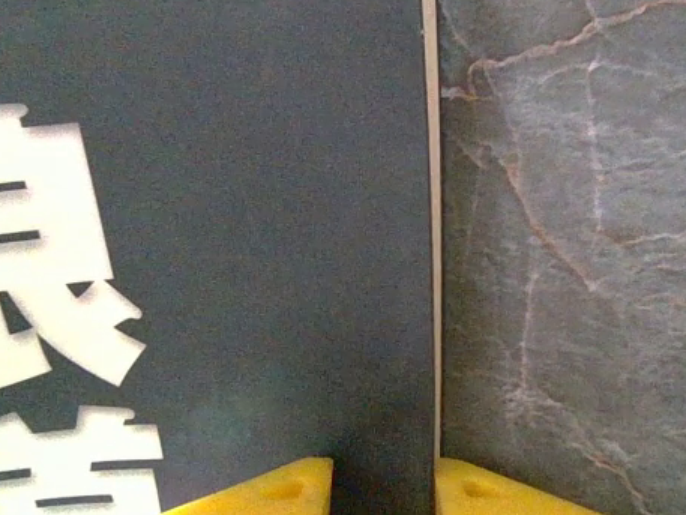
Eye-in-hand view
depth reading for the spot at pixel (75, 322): 98 millimeters
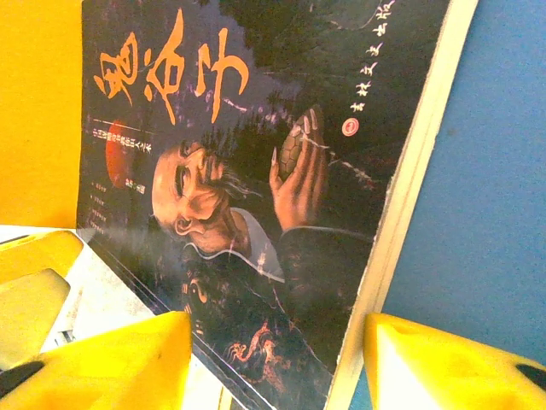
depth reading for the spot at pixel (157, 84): 159 millimeters
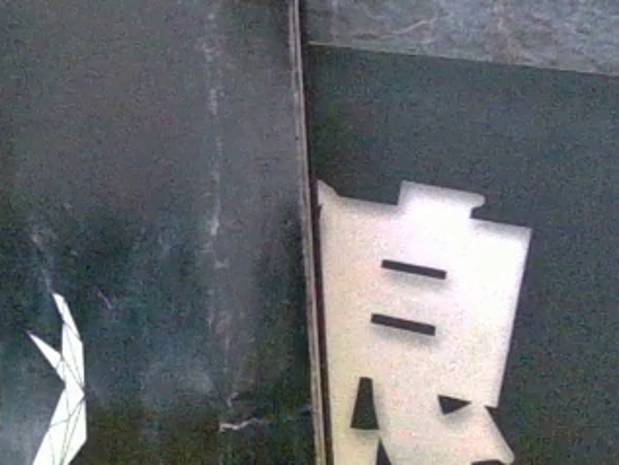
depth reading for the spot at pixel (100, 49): 97 millimeters
